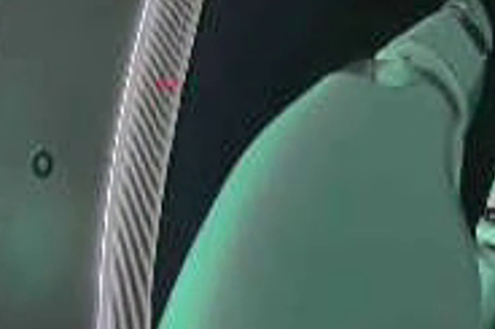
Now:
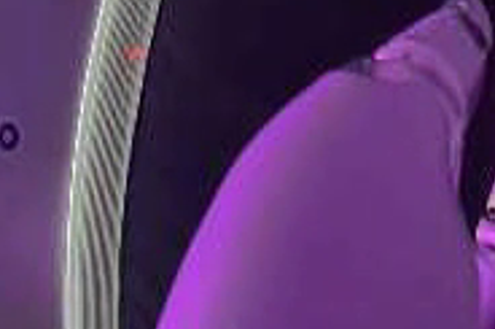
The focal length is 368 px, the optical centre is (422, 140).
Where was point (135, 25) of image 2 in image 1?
[171, 56]
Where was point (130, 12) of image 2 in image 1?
[165, 42]
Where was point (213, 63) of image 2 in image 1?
[249, 98]
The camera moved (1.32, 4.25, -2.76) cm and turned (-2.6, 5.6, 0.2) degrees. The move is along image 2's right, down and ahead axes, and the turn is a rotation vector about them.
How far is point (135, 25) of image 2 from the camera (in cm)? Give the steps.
In image 1: (171, 56)
Lens distortion: too large to triangulate
Estimated depth ≈ 112.2 cm
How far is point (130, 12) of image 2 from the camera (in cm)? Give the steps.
In image 1: (165, 42)
Lens distortion: too large to triangulate
Estimated depth ≈ 111.0 cm
